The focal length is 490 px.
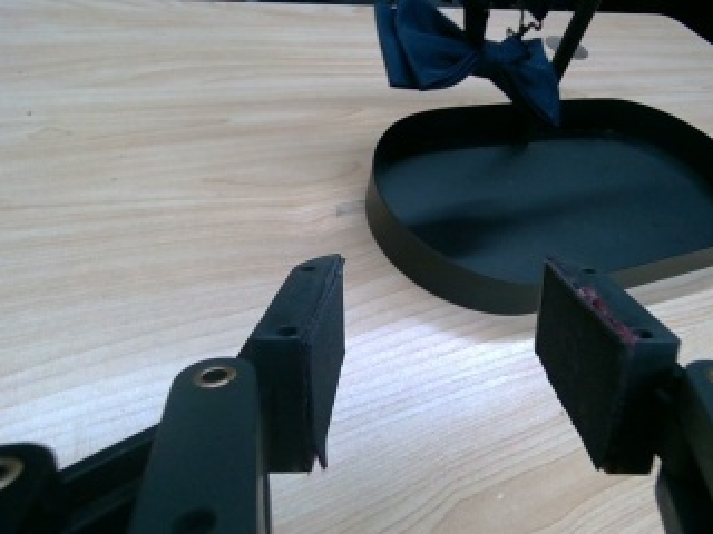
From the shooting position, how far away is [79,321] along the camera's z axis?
0.228 meters

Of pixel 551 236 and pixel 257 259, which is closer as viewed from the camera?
pixel 257 259

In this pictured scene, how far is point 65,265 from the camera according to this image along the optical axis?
24.6 cm

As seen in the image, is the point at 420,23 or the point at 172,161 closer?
the point at 420,23

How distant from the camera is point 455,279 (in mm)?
248

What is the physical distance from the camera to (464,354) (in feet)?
0.799

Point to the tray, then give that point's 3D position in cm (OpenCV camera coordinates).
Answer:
[460, 281], at (5.4, 0.8, 24.8)

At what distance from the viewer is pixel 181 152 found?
1.013 ft

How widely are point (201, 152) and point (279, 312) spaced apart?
25.8cm

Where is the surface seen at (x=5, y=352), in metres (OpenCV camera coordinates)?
(-0.147, 0.036, 0.215)

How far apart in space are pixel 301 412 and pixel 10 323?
0.675 feet

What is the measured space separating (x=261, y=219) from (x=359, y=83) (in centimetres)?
17.0

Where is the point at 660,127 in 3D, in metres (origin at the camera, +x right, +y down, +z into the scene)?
(0.251, -0.115, 0.378)

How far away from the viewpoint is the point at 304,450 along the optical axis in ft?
0.253

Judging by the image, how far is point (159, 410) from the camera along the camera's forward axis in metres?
0.208

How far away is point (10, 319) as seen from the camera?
8.86 inches

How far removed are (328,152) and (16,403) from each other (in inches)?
8.55

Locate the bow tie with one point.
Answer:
(460, 54)

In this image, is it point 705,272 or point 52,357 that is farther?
point 705,272
